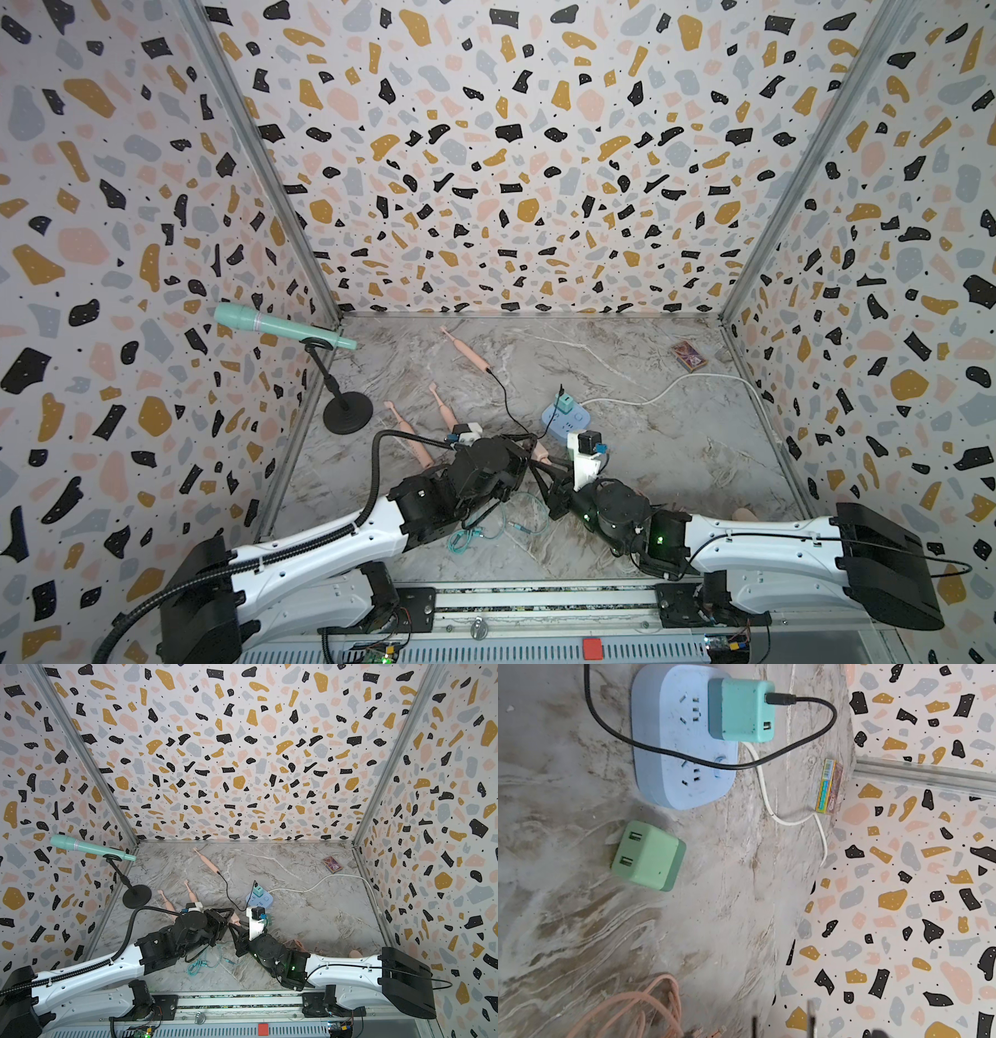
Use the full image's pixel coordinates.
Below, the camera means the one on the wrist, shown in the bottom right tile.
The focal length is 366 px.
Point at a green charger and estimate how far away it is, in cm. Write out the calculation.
Location: (648, 855)
Edges: (618, 845), (680, 867)
Apparent span = sqrt((680 - 618)**2 + (867 - 845)**2) = 66 px
Physical span ~ 4.8 cm
Distance from the camera = focal length * physical span / apparent span = 366 * 4.8 / 66 = 26.6 cm
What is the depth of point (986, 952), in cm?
68.5
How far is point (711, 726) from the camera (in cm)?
28.2
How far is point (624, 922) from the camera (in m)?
0.291
